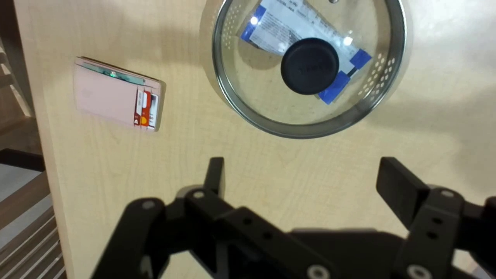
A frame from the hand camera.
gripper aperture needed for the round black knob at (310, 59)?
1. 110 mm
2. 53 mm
2
